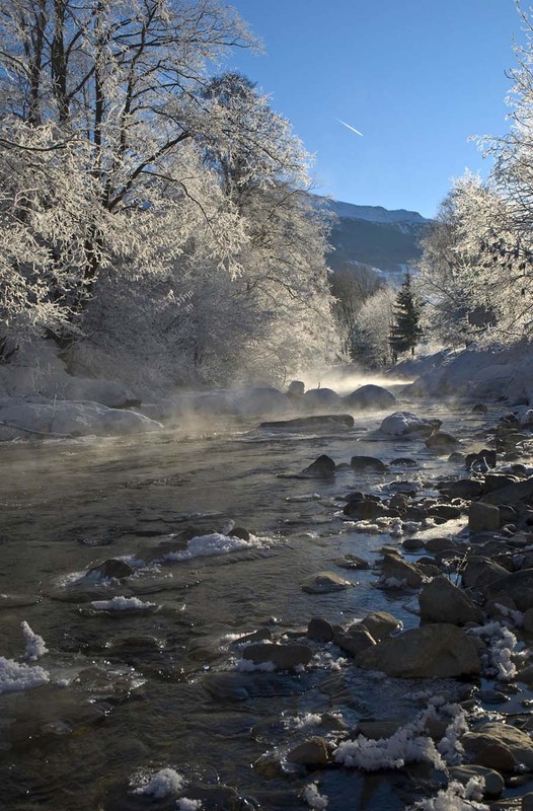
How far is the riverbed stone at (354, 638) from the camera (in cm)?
314.5
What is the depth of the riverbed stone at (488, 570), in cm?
390.0
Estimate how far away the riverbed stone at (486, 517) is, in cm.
525.4
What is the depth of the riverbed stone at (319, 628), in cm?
326.6
